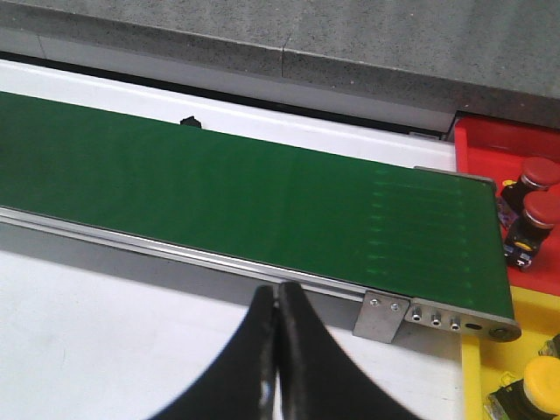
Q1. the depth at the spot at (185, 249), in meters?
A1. Approximately 0.347 meters.

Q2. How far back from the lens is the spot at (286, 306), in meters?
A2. The camera is 0.098 meters from the spot at (286, 306).

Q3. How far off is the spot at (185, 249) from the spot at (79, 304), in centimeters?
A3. Just about 12.2 centimeters.

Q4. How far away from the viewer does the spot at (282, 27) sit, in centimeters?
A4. 56.4 centimeters, roughly.

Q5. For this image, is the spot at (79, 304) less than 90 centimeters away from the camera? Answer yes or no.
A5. yes

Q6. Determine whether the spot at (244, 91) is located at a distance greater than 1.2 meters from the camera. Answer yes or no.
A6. no

